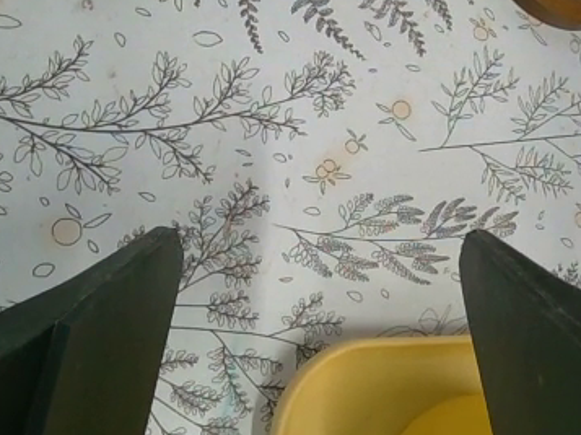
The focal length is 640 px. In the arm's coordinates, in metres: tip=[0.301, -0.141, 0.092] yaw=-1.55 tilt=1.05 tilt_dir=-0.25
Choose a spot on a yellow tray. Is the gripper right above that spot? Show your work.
Yellow tray: at (342, 414)
Going straight down, the gripper lands at: (221, 241)
Offset right in the image ≈ 0.047 m
Offset up in the image ≈ -0.063 m
Image right, in the arm's axes = (cos(yaw), sin(yaw)) = (cos(-1.55), sin(-1.55)) = (0.021, -1.000)
Image up, in the arm's axes = (-sin(yaw), cos(yaw)) = (1.000, 0.021)
Move = offset right * image right + offset up * image up = 0.047 * (0.021, -1.000) + (-0.063) * (1.000, 0.021) = (-0.062, -0.048) m
Target = tip + move = (0.301, -0.141) + (-0.062, -0.048) = (0.239, -0.189) m
Distance to move = sqrt((-0.062)^2 + (-0.048)^2) = 0.078 m
Lined up (within 0.02 m)? 0.078 >= 0.02, so no
